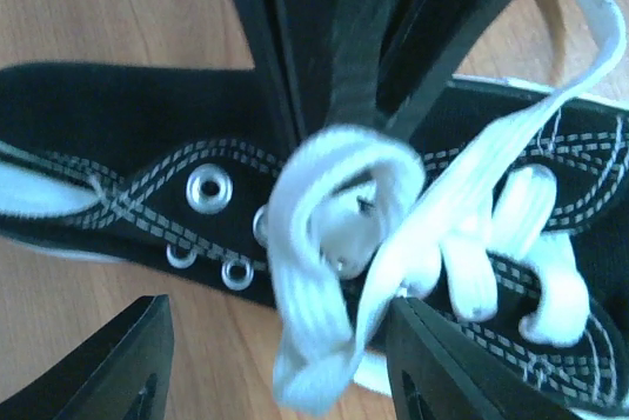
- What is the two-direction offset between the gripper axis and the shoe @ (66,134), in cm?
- 6.4 cm left, then 2.1 cm up
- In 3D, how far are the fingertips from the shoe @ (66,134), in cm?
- 8.6 cm
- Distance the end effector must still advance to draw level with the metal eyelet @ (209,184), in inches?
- 0.9 in
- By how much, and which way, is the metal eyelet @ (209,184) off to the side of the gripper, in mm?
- 17 mm left
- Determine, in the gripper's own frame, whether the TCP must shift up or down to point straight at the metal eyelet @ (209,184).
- up
